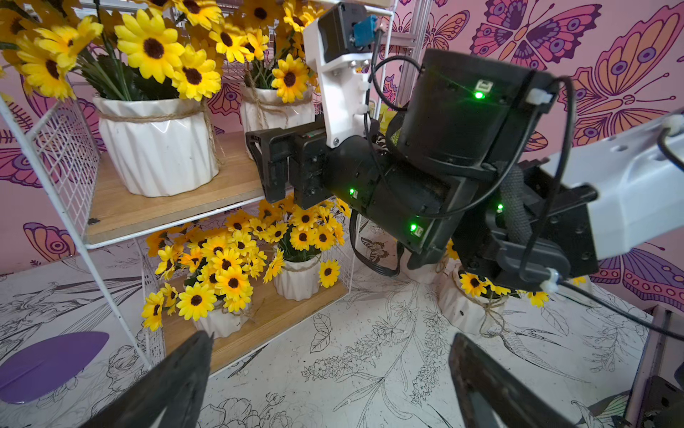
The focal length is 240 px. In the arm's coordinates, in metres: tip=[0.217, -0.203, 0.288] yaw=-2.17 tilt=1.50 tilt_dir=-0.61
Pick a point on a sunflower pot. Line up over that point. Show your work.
Sunflower pot: at (157, 137)
Spot straight below the gripper: below the picture
Error right in the picture ≈ -0.148 m
Error up in the picture ≈ 0.149 m
Picture right, in the arm's axes = (cos(yaw), sin(yaw)) = (cos(-2.17), sin(-2.17)) = (-0.564, -0.826)
Picture up, in the arm's axes = (-sin(yaw), cos(yaw)) = (0.826, -0.564)
Move = error right × picture right + error up × picture up = -0.148 × (-0.564, -0.826) + 0.149 × (0.826, -0.564) = (0.207, 0.038) m
Goal = tip + move = (0.217, -0.203) + (0.207, 0.038) = (0.424, -0.165) m
Distance to move = √(0.207² + 0.038²) = 0.210 m
Already lined up (within 0.02 m)? 0.210 ≥ 0.02, so no
